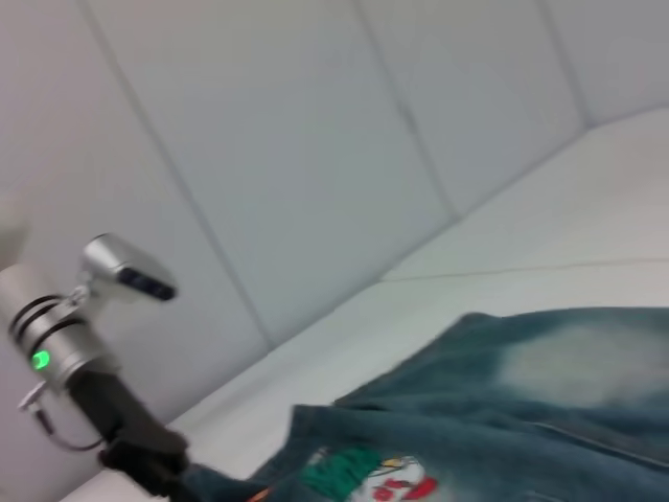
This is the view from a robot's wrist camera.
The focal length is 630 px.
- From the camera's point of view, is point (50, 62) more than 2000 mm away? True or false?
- False.
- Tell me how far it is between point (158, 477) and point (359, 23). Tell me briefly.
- Straight line: 768 mm.
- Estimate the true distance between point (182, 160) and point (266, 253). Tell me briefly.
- It comes to 182 mm.
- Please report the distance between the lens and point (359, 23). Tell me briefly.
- It's 1008 mm away.
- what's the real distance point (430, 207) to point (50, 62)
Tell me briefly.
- About 612 mm apart.
